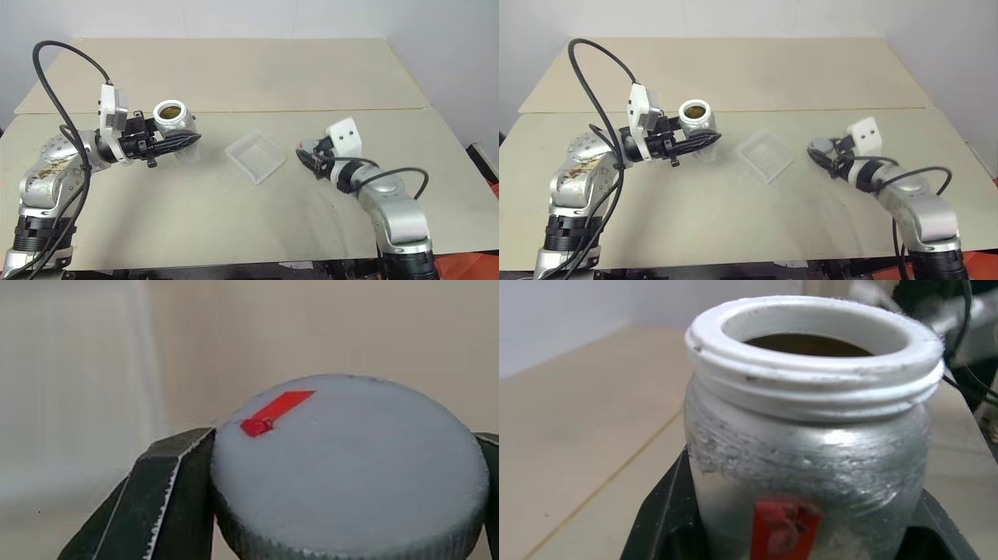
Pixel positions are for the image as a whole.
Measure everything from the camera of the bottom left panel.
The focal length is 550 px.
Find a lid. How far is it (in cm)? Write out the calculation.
Pixel: (348, 481)
Opposite edges: (215, 487), (488, 487)
Span in the image = 488 - 215 = 273 px
True span: about 4.3 cm
Depth = focal length * true span / span in the image = 550 * 4.3 / 273 = 8.7 cm
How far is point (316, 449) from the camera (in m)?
0.093
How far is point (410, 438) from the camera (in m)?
0.095
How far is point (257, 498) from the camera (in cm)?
8.4
